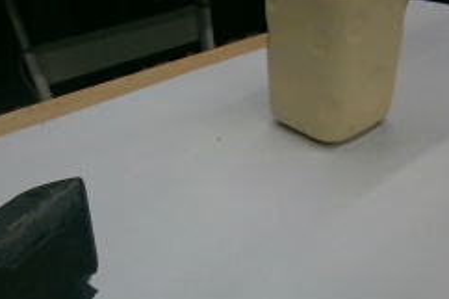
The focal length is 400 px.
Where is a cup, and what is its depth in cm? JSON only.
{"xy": [334, 23], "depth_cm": 25.6}
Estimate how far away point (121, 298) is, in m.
0.213
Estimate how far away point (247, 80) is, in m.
0.430
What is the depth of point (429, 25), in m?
0.545
